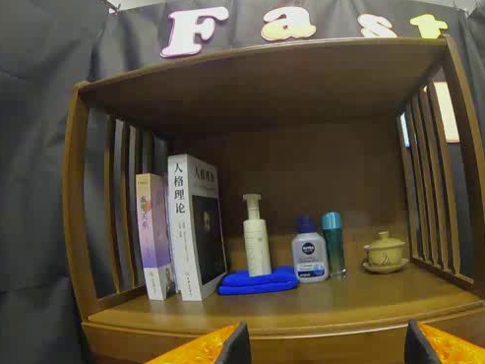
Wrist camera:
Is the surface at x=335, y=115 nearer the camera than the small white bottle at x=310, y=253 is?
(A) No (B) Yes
(A) No

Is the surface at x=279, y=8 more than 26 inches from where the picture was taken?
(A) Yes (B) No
(A) Yes

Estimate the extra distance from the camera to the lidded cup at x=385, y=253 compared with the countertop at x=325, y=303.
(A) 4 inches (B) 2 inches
(A) 4 inches

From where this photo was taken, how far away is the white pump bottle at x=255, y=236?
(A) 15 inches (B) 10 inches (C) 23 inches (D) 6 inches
(C) 23 inches

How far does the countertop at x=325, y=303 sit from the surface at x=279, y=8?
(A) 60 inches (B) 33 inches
(A) 60 inches

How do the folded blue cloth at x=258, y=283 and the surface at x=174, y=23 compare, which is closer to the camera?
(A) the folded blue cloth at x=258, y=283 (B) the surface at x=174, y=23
(A) the folded blue cloth at x=258, y=283

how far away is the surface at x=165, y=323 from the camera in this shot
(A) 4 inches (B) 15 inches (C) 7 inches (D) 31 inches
(B) 15 inches

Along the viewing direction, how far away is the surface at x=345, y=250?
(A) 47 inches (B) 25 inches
(B) 25 inches

